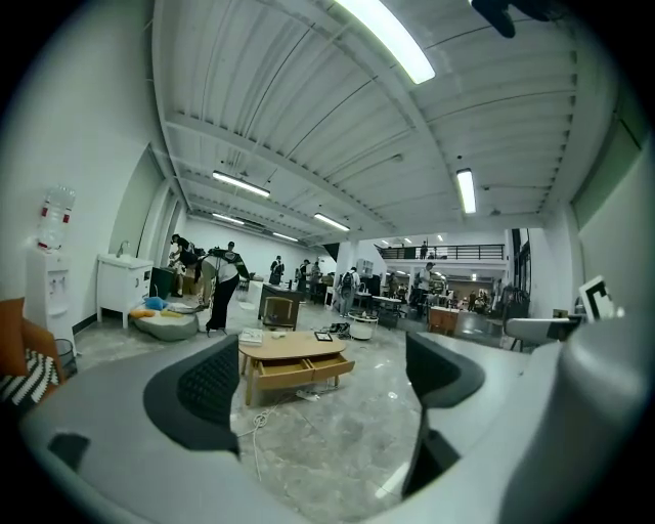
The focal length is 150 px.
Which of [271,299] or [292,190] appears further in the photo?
[292,190]

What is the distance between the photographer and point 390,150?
69.96 inches

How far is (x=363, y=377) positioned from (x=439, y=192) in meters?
3.21

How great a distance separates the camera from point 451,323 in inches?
105.70

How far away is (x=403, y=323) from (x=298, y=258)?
418.0cm

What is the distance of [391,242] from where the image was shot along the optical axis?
5504mm

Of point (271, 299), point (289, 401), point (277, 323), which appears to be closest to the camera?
point (289, 401)

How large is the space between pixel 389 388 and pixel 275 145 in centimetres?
353.1

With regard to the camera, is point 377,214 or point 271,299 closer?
point 271,299

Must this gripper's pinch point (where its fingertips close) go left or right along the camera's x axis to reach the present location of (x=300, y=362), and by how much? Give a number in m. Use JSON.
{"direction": "left", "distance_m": 0.213}

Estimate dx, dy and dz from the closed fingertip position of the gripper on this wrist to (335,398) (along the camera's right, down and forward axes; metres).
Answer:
(0.078, 1.195, 1.030)

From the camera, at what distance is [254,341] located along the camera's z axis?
1.09 meters

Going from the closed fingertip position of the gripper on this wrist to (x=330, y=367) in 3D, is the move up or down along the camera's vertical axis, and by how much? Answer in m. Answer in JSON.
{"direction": "down", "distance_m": 0.763}

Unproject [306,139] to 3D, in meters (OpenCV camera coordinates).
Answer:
(-0.267, -1.705, 1.835)

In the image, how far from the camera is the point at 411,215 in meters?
3.46

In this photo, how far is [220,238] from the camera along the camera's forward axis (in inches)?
191.57

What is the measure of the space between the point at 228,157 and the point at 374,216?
3423 millimetres

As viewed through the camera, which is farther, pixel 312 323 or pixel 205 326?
pixel 312 323

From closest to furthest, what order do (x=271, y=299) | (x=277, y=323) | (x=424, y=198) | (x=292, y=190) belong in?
(x=277, y=323) < (x=271, y=299) < (x=424, y=198) < (x=292, y=190)

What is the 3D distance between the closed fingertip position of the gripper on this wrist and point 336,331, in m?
3.08

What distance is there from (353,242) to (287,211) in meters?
2.35

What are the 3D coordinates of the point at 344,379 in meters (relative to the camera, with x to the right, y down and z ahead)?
(0.208, 1.309, 1.480)

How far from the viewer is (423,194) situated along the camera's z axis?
2564 mm

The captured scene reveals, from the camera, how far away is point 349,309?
459.8 cm

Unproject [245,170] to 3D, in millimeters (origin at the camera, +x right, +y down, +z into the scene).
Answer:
(-1355, -1539, 2227)

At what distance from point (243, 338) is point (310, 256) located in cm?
476.3

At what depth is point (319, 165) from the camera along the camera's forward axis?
2364 mm
